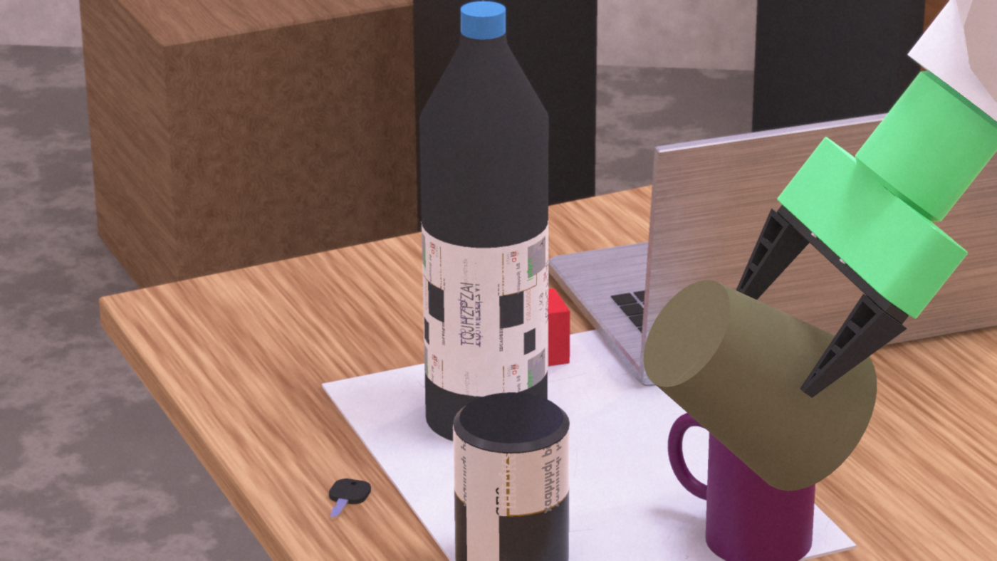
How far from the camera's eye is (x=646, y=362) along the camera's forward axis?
136.8 centimetres

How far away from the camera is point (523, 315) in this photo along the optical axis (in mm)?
1797

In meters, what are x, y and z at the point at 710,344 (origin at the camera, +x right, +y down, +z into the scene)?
(0.109, 0.033, 1.333)

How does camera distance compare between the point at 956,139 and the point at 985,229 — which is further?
the point at 985,229

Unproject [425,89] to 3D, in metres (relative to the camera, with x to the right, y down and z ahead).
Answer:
(-0.100, -0.262, 3.564)

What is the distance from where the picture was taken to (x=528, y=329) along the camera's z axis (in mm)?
1806

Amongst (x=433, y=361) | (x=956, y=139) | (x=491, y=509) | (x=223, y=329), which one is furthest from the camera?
(x=223, y=329)

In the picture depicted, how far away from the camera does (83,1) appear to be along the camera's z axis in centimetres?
401.8

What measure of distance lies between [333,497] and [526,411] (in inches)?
7.37

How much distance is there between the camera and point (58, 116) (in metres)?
4.682

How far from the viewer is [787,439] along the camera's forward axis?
1.357 m

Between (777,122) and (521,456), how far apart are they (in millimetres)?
2073

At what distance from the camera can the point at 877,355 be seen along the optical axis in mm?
1957

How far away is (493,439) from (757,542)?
0.635ft

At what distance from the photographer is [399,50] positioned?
12.589 ft

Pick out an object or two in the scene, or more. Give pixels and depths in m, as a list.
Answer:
- bottle (483, 225): 1.757 m
- cup (758, 383): 1.339 m

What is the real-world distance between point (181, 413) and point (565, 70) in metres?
1.566

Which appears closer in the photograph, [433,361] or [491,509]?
[491,509]
